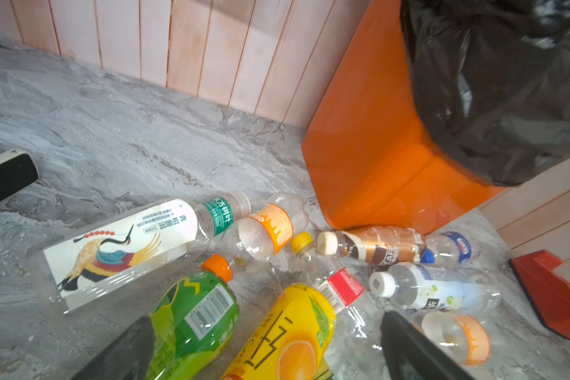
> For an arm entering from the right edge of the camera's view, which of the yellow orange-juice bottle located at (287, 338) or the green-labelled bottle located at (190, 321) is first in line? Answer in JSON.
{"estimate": "the yellow orange-juice bottle"}
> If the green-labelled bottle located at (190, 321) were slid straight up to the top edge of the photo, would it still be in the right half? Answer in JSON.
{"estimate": "no"}
